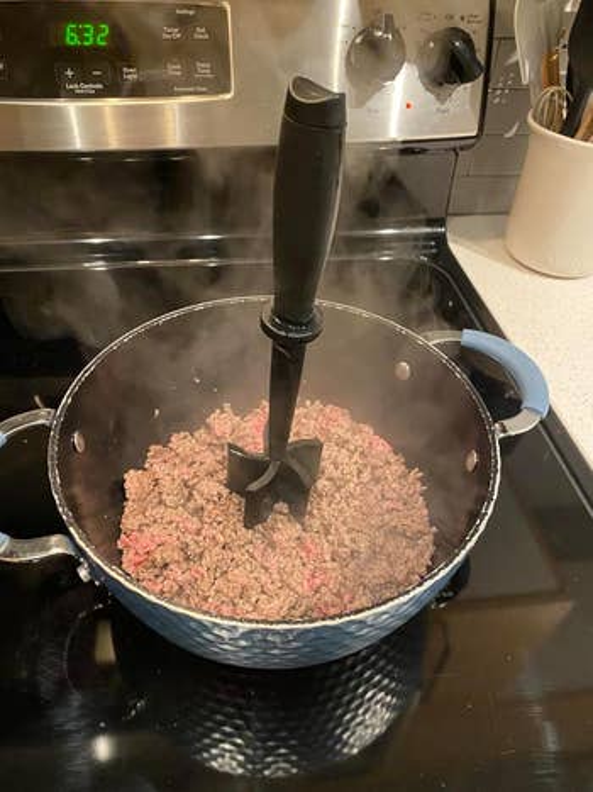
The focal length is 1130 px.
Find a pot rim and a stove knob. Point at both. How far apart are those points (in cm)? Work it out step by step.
Pot rim: pixel (271, 624), depth: about 59.0 cm
Stove knob: pixel (376, 51), depth: about 78.8 cm
Gap across the image: about 36.6 cm
Depth gap = 78.8 - 59.0 = 19.8 cm
Distance = sqrt(gap across the image^2 + depth gap^2) = sqrt(36.6^2 + 19.8^2) = 41.6 cm
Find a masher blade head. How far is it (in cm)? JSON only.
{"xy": [275, 480], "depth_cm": 73.2}
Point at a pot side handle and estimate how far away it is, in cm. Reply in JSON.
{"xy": [514, 370], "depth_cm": 76.6}
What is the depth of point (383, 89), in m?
0.822
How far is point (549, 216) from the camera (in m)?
0.905
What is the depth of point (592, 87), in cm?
83.2
